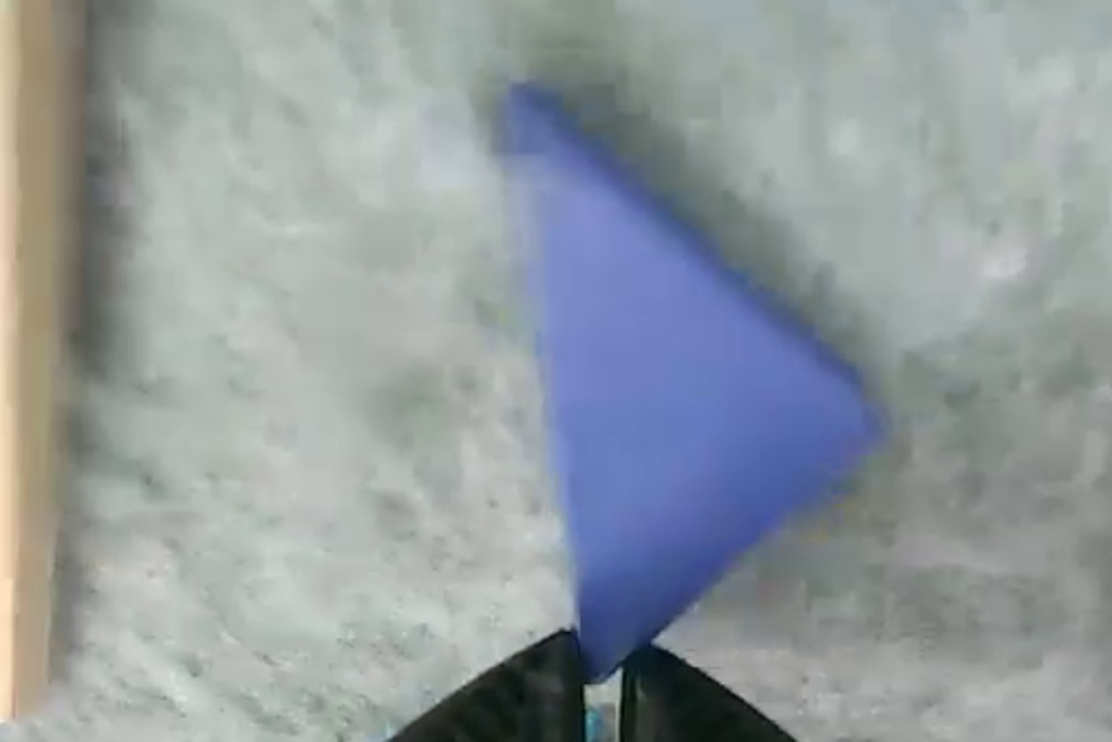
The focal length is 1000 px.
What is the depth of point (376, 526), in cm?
12.9
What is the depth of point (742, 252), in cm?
9.8
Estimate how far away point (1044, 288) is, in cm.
9.6
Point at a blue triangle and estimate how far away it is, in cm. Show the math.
Pixel: (702, 418)
Edge pixels: (546, 383), (815, 343)
Apparent size = sqrt((815 - 546)^2 + (383 - 343)^2) = 272 px
True size ≈ 2.8 cm
Depth = focal length * true size / apparent size = 1000 * 2.8 / 272 = 10.3 cm
